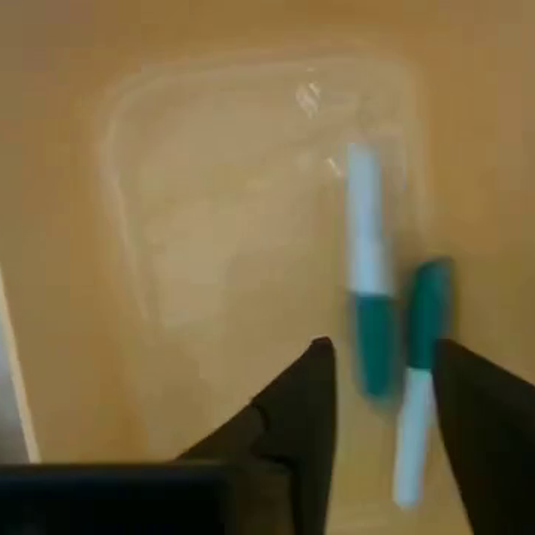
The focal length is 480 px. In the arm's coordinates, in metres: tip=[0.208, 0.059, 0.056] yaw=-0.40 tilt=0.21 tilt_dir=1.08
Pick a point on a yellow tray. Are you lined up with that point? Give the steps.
Yellow tray: at (51, 177)
Spot straight below the gripper: (364, 312)
Error right in the picture ~ -0.090 m
Error up in the picture ~ 0.042 m
Picture right, in the arm's axes = (cos(yaw), sin(yaw)) = (cos(-0.40), sin(-0.40)) = (0.921, -0.389)
Picture up, in the arm's axes = (-sin(yaw), cos(yaw)) = (0.389, 0.921)
Move = error right * picture right + error up * picture up = -0.090 * (0.921, -0.389) + 0.042 * (0.389, 0.921) = (-0.067, 0.074) m
Target = tip + move = (0.208, 0.059) + (-0.067, 0.074) = (0.141, 0.133) m
Distance to move = sqrt((-0.067)**2 + 0.074**2) = 0.100 m
Lined up (within 0.02 m)? 0.100 >= 0.02, so no
